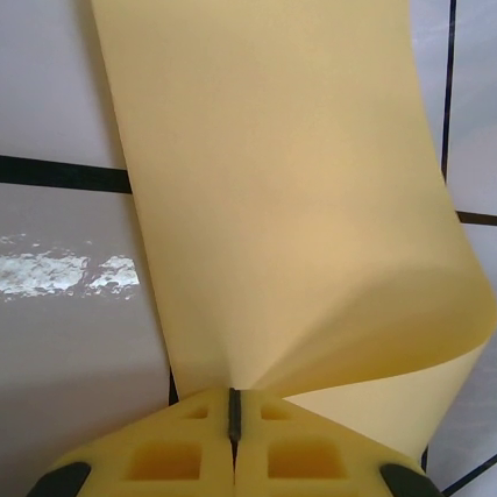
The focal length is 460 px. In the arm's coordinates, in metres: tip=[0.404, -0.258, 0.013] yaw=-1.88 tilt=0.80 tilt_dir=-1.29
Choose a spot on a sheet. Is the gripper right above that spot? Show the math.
Sheet: pixel (289, 196)
Where the gripper would land: (227, 408)
Gap right in the image: about 0.016 m
Gap up in the image: about 0.045 m
Image right, in the arm's axes = (cos(yaw), sin(yaw)) = (cos(-1.88), sin(-1.88)) = (-0.304, -0.953)
Image up, in the arm's axes = (-sin(yaw), cos(yaw)) = (0.953, -0.304)
Move = gap right * image right + gap up * image up = 0.016 * (-0.304, -0.953) + 0.045 * (0.953, -0.304) = (0.038, -0.029) m
Goal = tip + move = (0.404, -0.258) + (0.038, -0.029) = (0.442, -0.287) m
Length of the move = sqrt(0.038^2 + (-0.029)^2) = 0.048 m
Lined up (within 0.02 m)? 0.048 >= 0.02, so no
